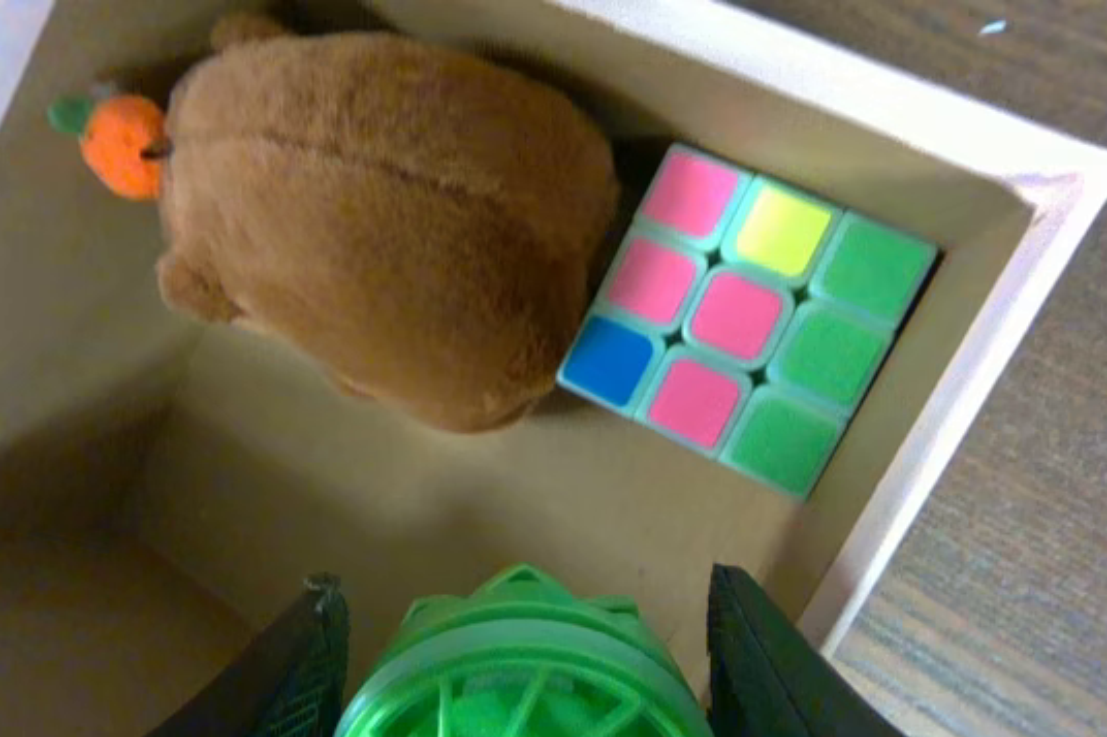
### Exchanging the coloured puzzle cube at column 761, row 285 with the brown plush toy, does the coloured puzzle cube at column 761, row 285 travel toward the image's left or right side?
Left

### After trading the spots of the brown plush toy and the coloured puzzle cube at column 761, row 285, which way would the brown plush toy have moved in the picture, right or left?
Right

